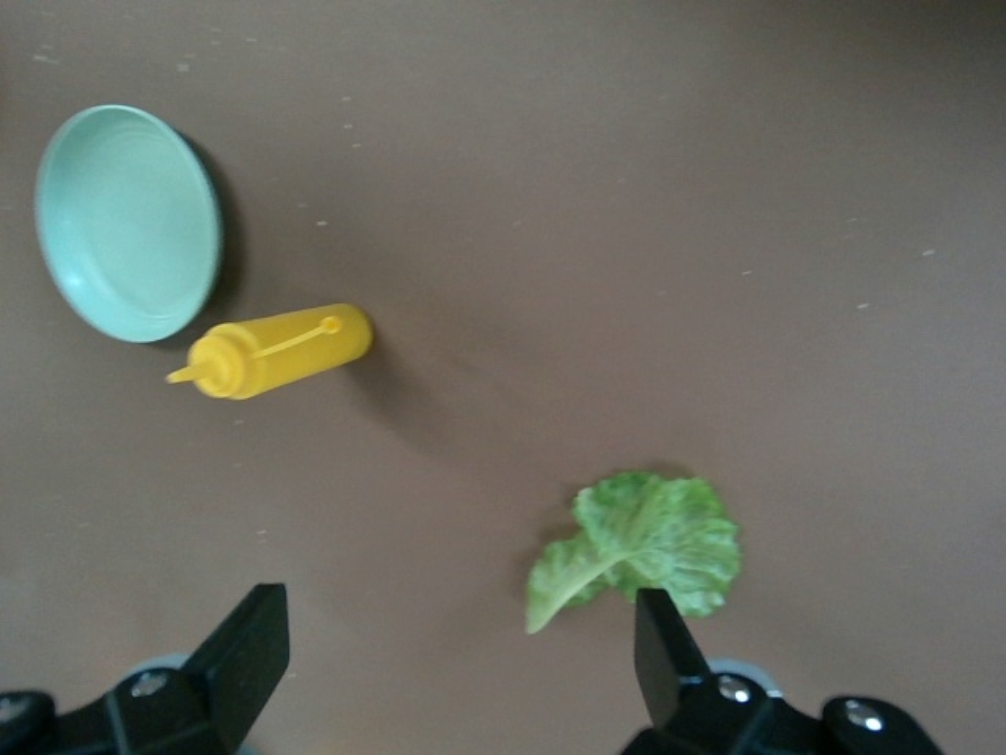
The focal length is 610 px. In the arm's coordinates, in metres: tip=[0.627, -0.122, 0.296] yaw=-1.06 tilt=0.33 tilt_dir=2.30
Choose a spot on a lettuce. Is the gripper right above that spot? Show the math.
Lettuce: at (654, 530)
Spot straight below the gripper: (619, 388)
Gap right in the picture ≈ 0.029 m
Gap up in the picture ≈ -0.098 m
Picture right, in the arm's axes = (cos(yaw), sin(yaw)) = (cos(-1.06), sin(-1.06)) = (0.489, -0.872)
Picture up, in the arm's axes = (-sin(yaw), cos(yaw)) = (0.872, 0.489)
Move = gap right · picture right + gap up · picture up = 0.029 · (0.489, -0.872) + (-0.098) · (0.872, 0.489) = (-0.071, -0.073) m
Target = tip + move = (0.627, -0.122) + (-0.071, -0.073) = (0.556, -0.195) m
Distance to move = √((-0.071)² + (-0.073)²) = 0.102 m
Lined up (within 0.02 m)? 0.102 ≥ 0.02, so no
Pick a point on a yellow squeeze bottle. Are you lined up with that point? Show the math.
Yellow squeeze bottle: at (242, 360)
Spot straight below the gripper: (619, 388)
Gap right in the picture ≈ -0.201 m
Gap up in the picture ≈ 0.036 m
Picture right, in the arm's axes = (cos(yaw), sin(yaw)) = (cos(-1.06), sin(-1.06)) = (0.489, -0.872)
Picture up, in the arm's axes = (-sin(yaw), cos(yaw)) = (0.872, 0.489)
Move = gap right · picture right + gap up · picture up = -0.201 · (0.489, -0.872) + 0.036 · (0.872, 0.489) = (-0.067, 0.193) m
Target = tip + move = (0.627, -0.122) + (-0.067, 0.193) = (0.560, 0.071) m
Distance to move = √((-0.067)² + 0.193²) = 0.204 m
Lined up (within 0.02 m)? 0.204 ≥ 0.02, so no
